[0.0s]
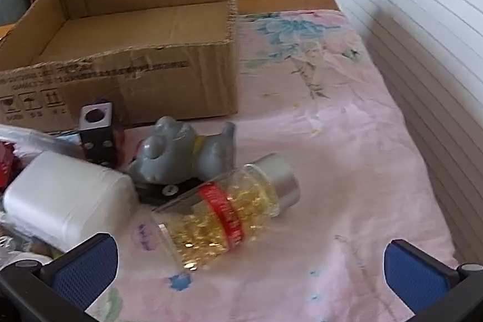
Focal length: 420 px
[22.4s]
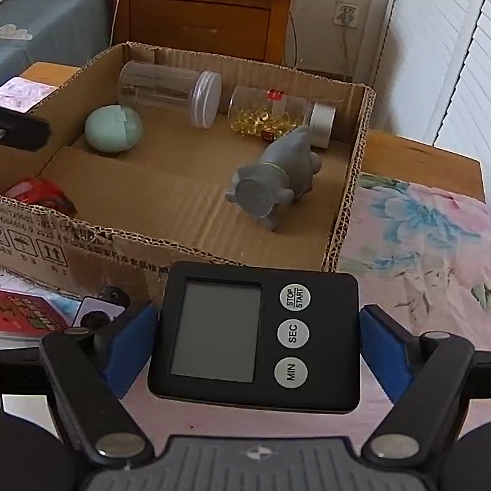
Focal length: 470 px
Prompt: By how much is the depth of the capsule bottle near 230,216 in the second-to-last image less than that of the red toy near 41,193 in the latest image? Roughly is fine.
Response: 6 cm

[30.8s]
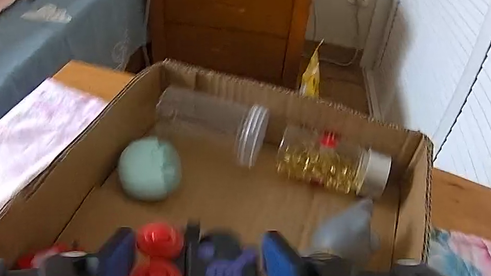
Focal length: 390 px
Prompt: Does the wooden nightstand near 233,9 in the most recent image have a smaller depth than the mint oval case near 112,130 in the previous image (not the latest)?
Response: No

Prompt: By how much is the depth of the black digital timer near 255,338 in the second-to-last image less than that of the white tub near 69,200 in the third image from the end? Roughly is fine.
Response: 14 cm

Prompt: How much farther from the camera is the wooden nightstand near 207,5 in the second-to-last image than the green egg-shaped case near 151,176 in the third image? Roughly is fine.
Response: 81 cm

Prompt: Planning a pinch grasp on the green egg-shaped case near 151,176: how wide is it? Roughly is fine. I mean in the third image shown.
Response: About 5 cm

